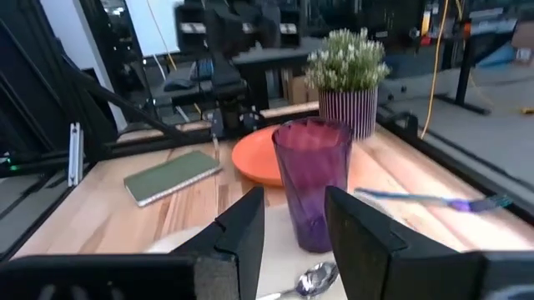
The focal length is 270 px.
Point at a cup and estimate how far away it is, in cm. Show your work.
Position in the image: (312, 140)
Opposite edges: (286, 191), (346, 178)
Apparent size = √((346 - 286)² + (191 - 178)²) = 61 px
Actual size ≈ 7.2 cm
Depth = focal length · actual size / apparent size = 270 · 7.2 / 61 = 31.9 cm
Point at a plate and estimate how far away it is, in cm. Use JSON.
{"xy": [253, 152], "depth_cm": 60.8}
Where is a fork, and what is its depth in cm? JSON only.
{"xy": [477, 205], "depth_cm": 39.0}
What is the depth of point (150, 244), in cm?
40.2
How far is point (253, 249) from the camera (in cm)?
7.6
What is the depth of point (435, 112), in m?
3.072
